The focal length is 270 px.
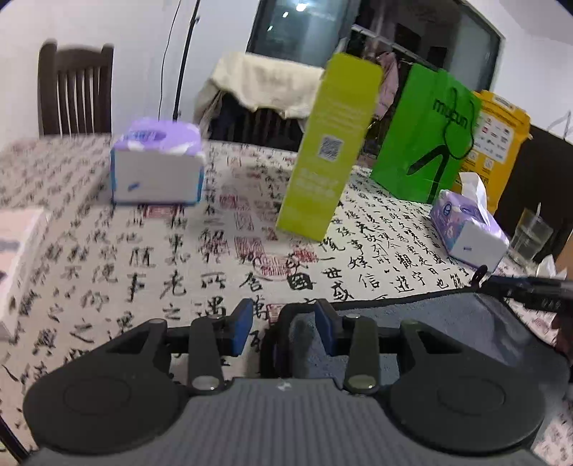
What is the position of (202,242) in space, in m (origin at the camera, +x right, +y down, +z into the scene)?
(-0.073, 0.003, 0.228)

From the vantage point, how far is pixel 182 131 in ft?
0.902

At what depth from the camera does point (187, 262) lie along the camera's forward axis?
0.202 meters

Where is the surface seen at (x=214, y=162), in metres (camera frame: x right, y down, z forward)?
(-0.109, -0.118, 0.392)

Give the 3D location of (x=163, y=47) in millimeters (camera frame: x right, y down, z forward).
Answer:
(-662, -1036, 1064)

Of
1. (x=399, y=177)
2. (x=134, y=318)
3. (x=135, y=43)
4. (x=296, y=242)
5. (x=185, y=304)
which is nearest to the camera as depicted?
(x=134, y=318)

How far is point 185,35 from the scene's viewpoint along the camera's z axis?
3.500 feet

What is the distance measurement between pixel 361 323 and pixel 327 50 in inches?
80.77

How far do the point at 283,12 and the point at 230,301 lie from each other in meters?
1.977

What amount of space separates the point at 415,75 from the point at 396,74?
2.324m

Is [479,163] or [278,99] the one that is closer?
[479,163]

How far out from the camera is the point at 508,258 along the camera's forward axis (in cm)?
39.7

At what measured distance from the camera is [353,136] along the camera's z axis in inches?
8.42

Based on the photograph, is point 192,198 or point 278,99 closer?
point 192,198

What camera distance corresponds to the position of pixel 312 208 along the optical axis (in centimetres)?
25.7

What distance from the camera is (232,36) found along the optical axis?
1.267 meters

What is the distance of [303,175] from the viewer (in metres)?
0.240

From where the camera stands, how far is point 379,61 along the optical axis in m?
2.254

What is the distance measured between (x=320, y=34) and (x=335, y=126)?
1881 millimetres

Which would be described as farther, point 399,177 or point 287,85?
point 287,85

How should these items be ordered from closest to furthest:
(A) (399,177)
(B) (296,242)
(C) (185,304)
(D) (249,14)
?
(C) (185,304) < (B) (296,242) < (A) (399,177) < (D) (249,14)

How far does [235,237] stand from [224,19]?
1.626 m

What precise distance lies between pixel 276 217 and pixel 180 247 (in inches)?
4.59
